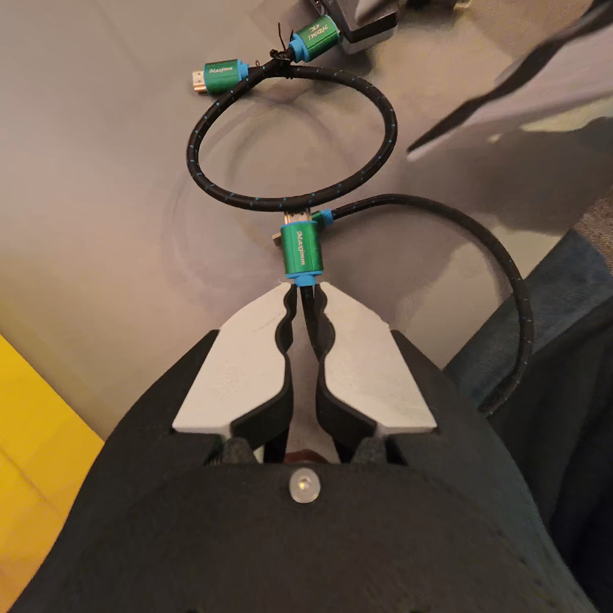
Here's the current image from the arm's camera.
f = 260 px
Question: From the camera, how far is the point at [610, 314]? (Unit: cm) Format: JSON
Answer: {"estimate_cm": 19.4}

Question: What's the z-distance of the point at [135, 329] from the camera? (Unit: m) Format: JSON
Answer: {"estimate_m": 0.175}

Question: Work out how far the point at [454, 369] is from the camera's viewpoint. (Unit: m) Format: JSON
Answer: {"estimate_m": 0.201}

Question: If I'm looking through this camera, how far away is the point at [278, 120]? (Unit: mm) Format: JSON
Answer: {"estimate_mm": 191}

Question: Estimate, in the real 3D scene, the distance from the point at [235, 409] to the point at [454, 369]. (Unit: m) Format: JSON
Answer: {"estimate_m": 0.191}

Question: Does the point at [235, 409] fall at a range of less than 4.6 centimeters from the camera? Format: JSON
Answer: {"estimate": false}

